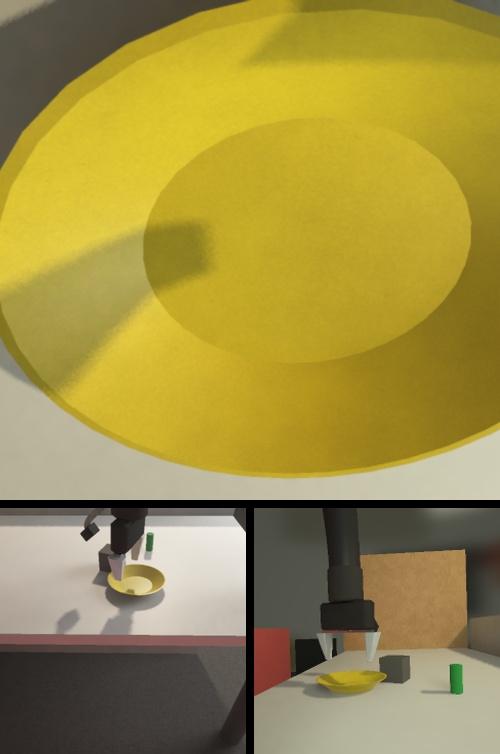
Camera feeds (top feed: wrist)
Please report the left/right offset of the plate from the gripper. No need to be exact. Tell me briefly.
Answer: Roughly 17 millimetres to the right for the plate.
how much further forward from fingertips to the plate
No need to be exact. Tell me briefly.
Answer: 49 millimetres more.
